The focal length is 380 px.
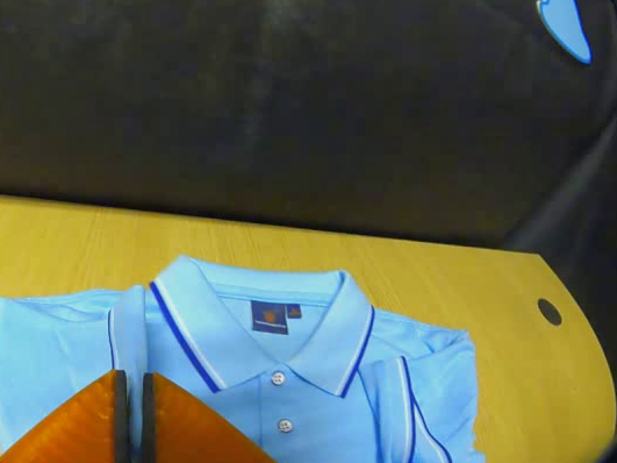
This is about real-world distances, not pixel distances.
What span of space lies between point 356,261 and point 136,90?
0.245 m

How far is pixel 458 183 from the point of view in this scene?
1.235 ft

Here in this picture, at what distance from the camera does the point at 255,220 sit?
13.28 inches

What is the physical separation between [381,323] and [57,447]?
0.239 m

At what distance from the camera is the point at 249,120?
10.45 inches

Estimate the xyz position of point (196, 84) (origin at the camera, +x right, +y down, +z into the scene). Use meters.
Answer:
(-0.070, -0.117, 0.233)

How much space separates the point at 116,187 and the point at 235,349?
175 mm

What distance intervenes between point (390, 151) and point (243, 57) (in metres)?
0.158

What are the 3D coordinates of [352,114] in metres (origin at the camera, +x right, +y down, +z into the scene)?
(0.042, -0.103, 0.289)

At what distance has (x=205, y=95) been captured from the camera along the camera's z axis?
0.792ft

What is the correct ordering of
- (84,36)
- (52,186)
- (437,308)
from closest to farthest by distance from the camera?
(84,36) < (52,186) < (437,308)

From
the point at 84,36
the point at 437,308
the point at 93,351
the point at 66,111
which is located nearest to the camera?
the point at 93,351

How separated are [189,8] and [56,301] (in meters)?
0.234

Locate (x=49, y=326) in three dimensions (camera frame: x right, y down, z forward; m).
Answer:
(-0.131, 0.060, 0.155)

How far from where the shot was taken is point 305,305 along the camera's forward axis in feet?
0.890

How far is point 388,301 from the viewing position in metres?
0.308

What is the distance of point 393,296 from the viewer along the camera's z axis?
316 millimetres

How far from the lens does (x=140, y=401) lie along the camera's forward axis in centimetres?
11.0

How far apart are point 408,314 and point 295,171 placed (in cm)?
16.5

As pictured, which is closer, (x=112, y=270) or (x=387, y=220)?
(x=112, y=270)

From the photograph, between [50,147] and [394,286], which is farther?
[394,286]

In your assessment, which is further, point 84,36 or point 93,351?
point 84,36

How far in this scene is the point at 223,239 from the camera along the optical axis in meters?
0.307
